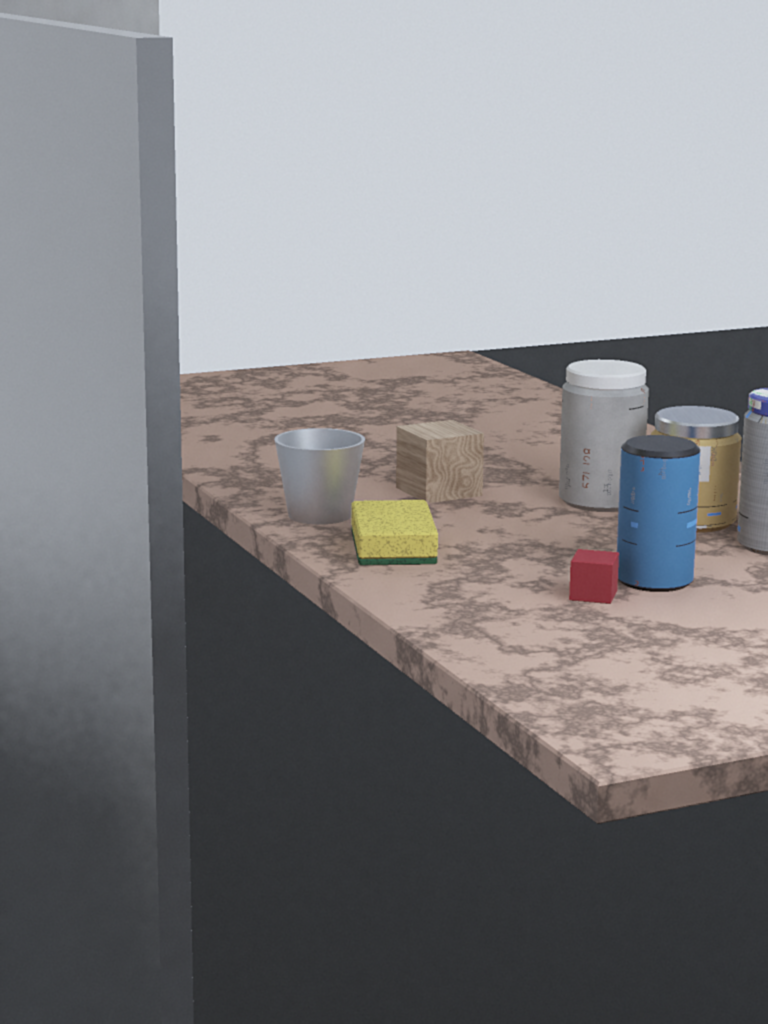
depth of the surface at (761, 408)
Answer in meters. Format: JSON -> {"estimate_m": 1.74}
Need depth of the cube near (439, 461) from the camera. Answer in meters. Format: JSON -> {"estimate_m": 1.92}
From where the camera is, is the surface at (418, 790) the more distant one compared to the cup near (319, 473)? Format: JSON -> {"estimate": true}
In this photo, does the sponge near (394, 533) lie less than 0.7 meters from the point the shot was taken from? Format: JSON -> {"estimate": false}
